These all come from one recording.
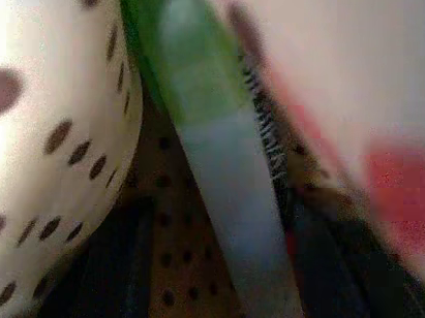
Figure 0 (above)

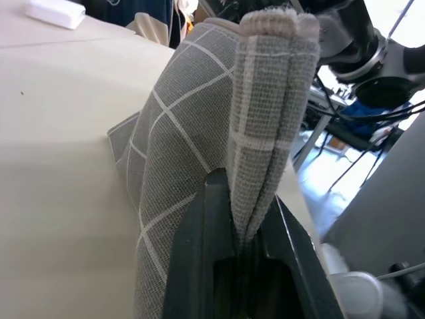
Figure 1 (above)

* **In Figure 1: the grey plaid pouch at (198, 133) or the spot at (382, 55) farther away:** The spot at (382, 55)
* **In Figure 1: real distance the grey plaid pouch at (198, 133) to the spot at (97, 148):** 138 millimeters
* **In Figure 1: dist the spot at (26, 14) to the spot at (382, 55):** 558 millimeters
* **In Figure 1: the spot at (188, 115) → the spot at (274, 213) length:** 56 millimeters
